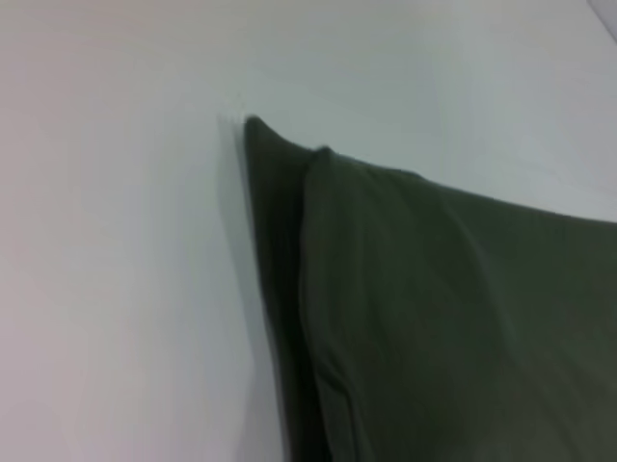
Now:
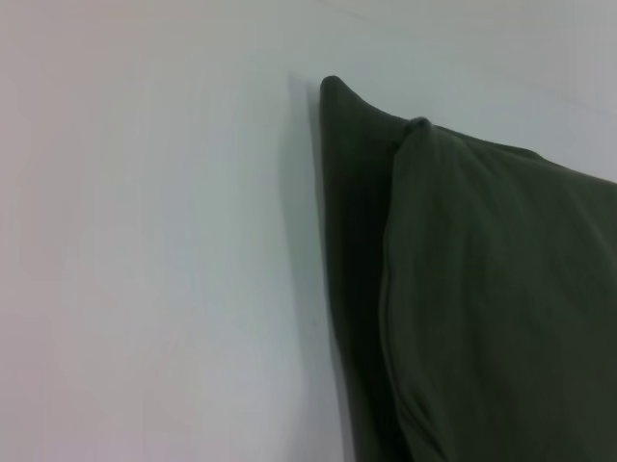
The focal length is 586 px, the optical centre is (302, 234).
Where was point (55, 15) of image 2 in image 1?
[21, 68]
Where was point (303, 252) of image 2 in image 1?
[237, 253]
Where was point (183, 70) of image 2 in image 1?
[129, 111]
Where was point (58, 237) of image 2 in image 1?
[41, 242]
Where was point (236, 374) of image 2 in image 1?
[192, 346]
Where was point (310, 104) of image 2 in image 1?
[235, 137]
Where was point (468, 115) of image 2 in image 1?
[361, 146]
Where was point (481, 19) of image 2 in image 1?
[367, 70]
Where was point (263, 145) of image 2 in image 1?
[199, 170]
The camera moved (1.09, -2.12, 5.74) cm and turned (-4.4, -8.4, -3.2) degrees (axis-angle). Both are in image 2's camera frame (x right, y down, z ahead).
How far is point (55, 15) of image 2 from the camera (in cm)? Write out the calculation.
In image 1: (21, 68)
Lens distortion: small
Without the rotation = (21, 68) rotated by (4.4, 8.4, 3.2) degrees = (125, 16)
Shift in x = 125 - 55 = 70 px
Pixels from centre = 125 - 302 = -177 px
Depth = (focal length × move right - pixels from centre × move ahead) / shift = (586 × 1.09 - (-177) × 5.74) / 70 = (638.74 - (-1015.98)) / 70 = 1654.72 / 70 = 23.6 cm
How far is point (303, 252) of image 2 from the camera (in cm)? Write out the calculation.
In image 1: (237, 253)
Lens distortion: small
Without the rotation = (237, 253) rotated by (4.4, 8.4, 3.2) degrees = (323, 207)
Shift in y = 207 - 252 = -45 px
Pixels from centre = 207 - 234 = -27 px
Depth = (focal length × move down - pixels from centre × move ahead) / shift = (586 × (-2.12) - (-27) × 5.74) / (-45) = (-1242.32 - (-154.98)) / (-45) = -1087.34 / (-45) = 24.2 cm
